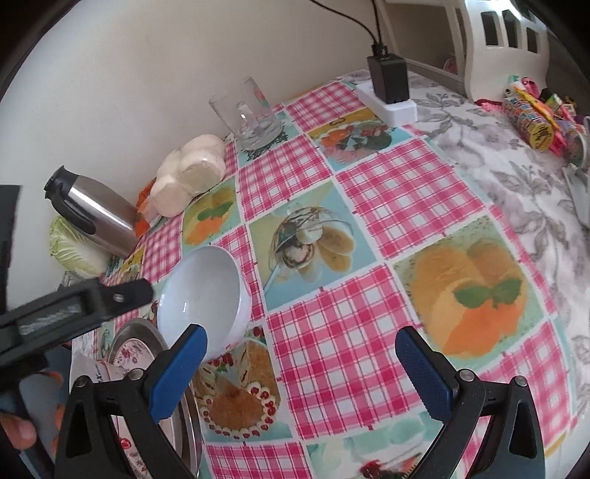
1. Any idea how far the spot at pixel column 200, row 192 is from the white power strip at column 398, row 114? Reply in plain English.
About 0.329 m, straight-line.
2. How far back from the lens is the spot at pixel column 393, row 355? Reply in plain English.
Close to 0.154 m.
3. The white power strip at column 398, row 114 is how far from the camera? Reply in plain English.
Around 0.231 m.
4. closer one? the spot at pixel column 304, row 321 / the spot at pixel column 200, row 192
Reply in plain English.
Going with the spot at pixel column 304, row 321.
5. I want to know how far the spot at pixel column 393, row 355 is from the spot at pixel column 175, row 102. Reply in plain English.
They're about 0.583 m apart.
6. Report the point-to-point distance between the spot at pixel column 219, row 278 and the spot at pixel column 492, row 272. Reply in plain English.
Roughly 0.255 m in a straight line.
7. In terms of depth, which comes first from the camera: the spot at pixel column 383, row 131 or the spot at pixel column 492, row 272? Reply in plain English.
The spot at pixel column 492, row 272 sits closer.
